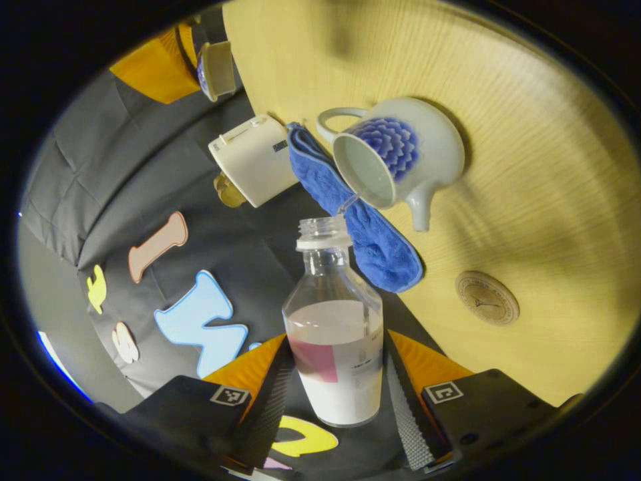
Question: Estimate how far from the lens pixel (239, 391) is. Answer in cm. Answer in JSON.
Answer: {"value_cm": 6.3}

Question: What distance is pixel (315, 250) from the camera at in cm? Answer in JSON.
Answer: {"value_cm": 10.9}

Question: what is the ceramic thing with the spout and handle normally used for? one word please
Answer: pouring

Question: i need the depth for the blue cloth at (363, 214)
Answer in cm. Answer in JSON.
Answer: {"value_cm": 33.4}

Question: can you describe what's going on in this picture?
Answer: a gripper with black and orange fingers is around a clear bottle with white contents, above a dark fabric surface. colorful letter-like cutouts are scattered on the fabric, and a pale wooden surface beside it has a ceramic pot with a blue flower pattern and a round brown disc. a blue cloth lies across the edge between the two surfaces.

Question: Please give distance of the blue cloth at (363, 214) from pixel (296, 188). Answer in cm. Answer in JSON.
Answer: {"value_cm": 34.1}

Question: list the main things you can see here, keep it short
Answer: bottle, ceramic pot, blue cloth, white container, round disc, colorful cutouts, gripper

